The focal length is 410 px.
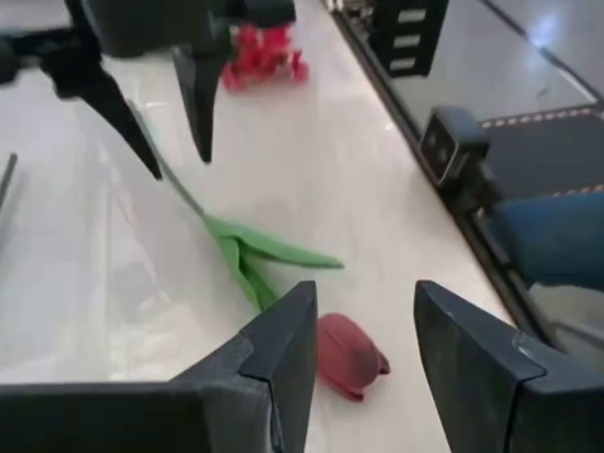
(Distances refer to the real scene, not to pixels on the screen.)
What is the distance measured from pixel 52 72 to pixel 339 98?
25.1 cm

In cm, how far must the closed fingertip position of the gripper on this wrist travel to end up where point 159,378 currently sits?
16.5

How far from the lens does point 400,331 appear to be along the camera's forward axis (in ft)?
0.800

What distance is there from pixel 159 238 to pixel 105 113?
0.092 meters

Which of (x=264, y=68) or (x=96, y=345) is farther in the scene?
(x=264, y=68)

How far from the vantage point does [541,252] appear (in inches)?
10.33

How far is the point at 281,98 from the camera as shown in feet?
1.308

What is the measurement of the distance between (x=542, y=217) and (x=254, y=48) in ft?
0.990

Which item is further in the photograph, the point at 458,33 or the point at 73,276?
the point at 458,33

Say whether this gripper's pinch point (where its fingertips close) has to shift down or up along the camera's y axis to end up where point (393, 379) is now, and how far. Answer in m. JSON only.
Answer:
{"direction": "down", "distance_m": 0.066}

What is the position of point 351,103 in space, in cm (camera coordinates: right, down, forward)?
(4.8, -11.8, 39.2)

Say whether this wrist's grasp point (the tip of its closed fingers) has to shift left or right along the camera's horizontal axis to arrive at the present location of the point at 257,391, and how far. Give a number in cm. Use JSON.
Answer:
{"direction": "left", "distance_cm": 2.3}

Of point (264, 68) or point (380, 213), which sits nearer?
point (380, 213)

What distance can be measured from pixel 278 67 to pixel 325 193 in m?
0.174

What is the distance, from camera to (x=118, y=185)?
0.324 metres

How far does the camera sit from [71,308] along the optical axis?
0.256 m

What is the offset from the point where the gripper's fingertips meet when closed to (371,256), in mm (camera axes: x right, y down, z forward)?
(31, 0, 171)

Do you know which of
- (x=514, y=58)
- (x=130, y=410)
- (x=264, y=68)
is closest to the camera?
(x=130, y=410)

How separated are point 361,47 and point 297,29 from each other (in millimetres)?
85

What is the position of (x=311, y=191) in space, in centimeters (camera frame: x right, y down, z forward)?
(0.8, -2.7, 31.9)

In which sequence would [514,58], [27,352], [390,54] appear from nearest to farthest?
[27,352] → [390,54] → [514,58]

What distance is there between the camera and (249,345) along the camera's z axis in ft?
0.232

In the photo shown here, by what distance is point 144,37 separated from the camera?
17.5 cm

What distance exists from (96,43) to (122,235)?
12.7cm

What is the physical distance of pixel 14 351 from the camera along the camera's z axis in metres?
0.239

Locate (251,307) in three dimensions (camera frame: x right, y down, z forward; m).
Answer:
(-0.031, 0.050, 0.255)

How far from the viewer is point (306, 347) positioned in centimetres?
8.4
